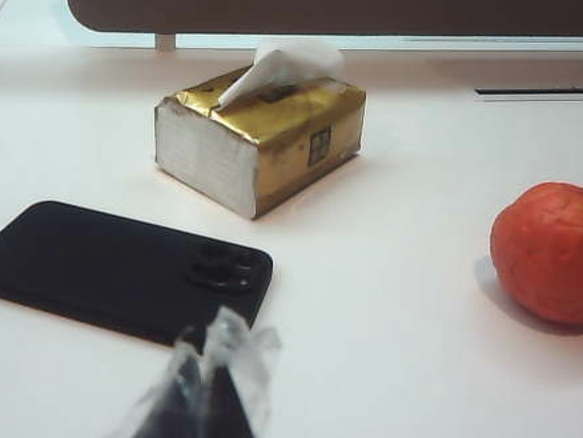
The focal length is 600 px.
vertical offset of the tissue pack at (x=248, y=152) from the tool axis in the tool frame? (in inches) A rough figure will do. The TCP, moving up or down in the gripper's own frame to center on the tissue pack at (x=248, y=152), needs to go 4 in down.
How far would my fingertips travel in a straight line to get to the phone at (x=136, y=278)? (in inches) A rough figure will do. Close to 10 in.
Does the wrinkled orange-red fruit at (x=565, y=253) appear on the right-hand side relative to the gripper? yep
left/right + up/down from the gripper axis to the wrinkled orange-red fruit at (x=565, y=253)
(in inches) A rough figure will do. It's 6 in to the right and 5 in down in the gripper's frame.
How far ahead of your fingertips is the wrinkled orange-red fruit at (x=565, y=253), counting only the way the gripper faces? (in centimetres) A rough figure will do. Estimated 18 cm.
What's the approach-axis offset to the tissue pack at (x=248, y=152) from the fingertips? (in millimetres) The tissue pack at (x=248, y=152) is 270 mm ahead.
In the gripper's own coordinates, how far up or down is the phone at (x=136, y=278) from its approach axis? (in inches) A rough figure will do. For the arm to point straight at the phone at (x=136, y=278), its up/down shift in the end effector's frame is 6 in down.
